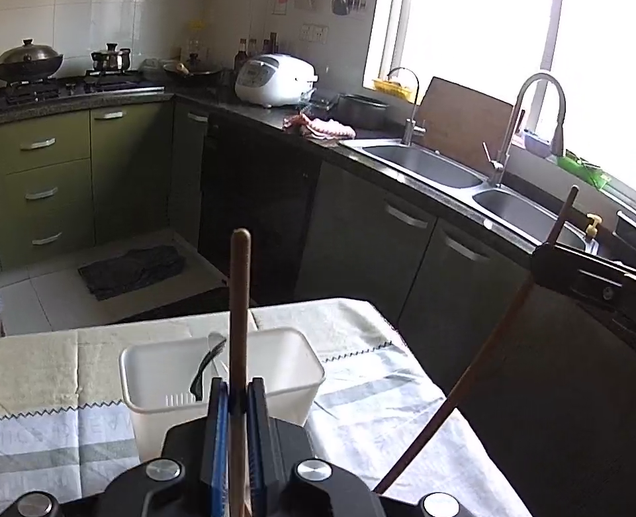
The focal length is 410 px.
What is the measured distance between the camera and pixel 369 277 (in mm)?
1188

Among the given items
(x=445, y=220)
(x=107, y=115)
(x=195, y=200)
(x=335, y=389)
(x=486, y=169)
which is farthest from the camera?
(x=195, y=200)

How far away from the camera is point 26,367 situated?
1.269 feet

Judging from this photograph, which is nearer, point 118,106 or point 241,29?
point 118,106

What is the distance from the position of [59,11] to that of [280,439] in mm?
2232

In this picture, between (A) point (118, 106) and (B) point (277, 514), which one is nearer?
(B) point (277, 514)

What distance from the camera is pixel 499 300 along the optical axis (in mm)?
910

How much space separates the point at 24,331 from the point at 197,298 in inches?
29.51

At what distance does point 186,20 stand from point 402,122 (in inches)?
55.90

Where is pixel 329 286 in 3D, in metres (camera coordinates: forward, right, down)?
(1.316, 0.039, 0.091)

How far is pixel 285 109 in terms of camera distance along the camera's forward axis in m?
1.558

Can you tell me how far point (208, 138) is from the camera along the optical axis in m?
1.537

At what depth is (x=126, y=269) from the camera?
172.6 centimetres

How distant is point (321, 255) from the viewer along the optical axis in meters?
1.304

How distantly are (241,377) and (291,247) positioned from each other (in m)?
1.280

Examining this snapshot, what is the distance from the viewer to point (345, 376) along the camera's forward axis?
20.22 inches

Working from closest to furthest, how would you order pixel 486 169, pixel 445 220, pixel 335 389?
1. pixel 335 389
2. pixel 445 220
3. pixel 486 169

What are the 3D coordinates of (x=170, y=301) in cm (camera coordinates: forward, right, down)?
(162.7, -61.8, 17.9)

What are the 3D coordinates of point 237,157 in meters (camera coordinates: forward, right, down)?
(1.454, -0.285, -0.374)

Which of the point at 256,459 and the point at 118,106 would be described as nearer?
the point at 256,459

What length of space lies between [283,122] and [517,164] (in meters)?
0.845

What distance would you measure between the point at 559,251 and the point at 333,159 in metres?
1.042

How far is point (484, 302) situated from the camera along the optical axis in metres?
0.943
